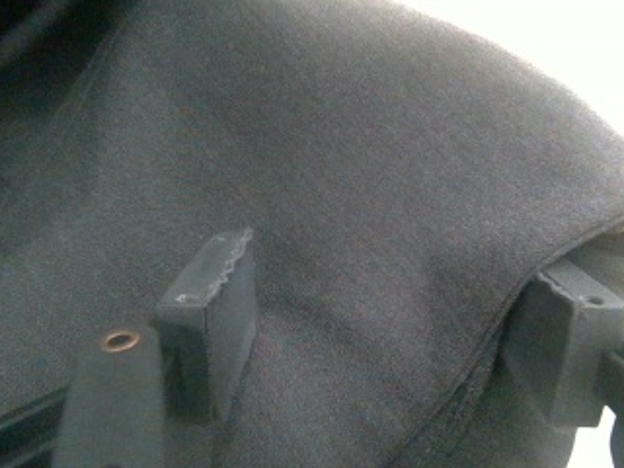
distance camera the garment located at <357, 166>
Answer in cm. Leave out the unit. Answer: 11.6
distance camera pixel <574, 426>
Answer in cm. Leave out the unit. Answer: 7.0
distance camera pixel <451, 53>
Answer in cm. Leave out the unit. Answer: 11.4
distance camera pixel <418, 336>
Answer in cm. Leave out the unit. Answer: 9.4
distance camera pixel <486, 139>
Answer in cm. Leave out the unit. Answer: 10.3
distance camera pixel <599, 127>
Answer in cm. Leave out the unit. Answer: 9.4
